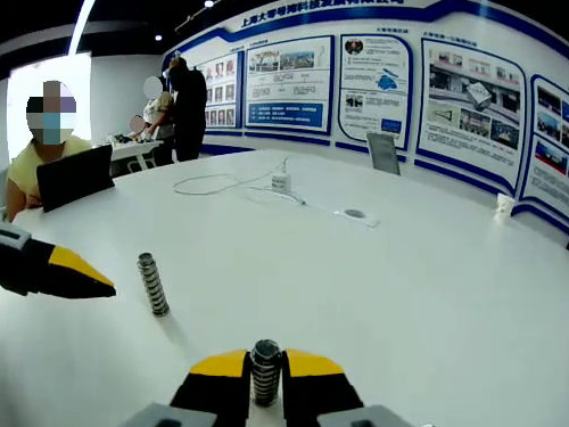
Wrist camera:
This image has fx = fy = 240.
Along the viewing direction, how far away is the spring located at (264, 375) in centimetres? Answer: 9.7 centimetres
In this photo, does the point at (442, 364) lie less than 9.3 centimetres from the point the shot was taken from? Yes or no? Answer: No
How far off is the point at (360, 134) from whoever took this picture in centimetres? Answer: 205.2 centimetres
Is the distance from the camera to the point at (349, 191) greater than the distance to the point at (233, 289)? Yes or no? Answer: Yes
